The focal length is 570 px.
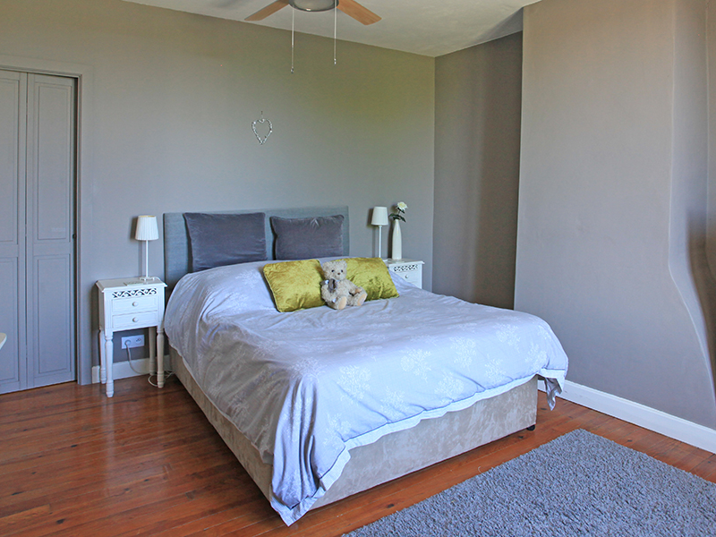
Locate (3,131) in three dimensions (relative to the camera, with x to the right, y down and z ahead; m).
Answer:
(-2.17, -0.84, 3.43)

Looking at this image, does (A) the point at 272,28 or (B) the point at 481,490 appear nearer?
(B) the point at 481,490

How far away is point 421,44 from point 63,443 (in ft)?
12.7

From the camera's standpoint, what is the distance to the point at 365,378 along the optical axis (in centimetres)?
228

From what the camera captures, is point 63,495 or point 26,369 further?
point 26,369

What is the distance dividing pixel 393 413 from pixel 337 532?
1.63 ft

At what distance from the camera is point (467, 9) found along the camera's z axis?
3768mm

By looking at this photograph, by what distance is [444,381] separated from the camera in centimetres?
252

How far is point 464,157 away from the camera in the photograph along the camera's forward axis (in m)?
4.84

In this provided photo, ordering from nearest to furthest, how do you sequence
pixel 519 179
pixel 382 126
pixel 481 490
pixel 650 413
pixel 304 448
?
pixel 304 448 → pixel 481 490 → pixel 650 413 → pixel 519 179 → pixel 382 126

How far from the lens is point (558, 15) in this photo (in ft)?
11.6

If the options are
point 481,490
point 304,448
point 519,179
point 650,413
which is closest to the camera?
point 304,448

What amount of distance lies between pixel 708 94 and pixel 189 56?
3.27 metres

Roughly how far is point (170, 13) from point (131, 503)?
10.2ft

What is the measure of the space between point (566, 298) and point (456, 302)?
72 cm

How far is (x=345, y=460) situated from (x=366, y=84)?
11.4ft

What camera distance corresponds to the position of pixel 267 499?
2387 millimetres

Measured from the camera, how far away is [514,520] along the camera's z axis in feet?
7.39

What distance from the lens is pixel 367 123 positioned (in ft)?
15.8

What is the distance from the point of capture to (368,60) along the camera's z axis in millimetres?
4759

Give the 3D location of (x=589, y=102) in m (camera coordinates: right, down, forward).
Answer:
(1.39, -1.00, 3.40)

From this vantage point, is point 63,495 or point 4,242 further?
point 4,242

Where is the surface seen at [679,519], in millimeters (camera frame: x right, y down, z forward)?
(1285, 1003, 2274)
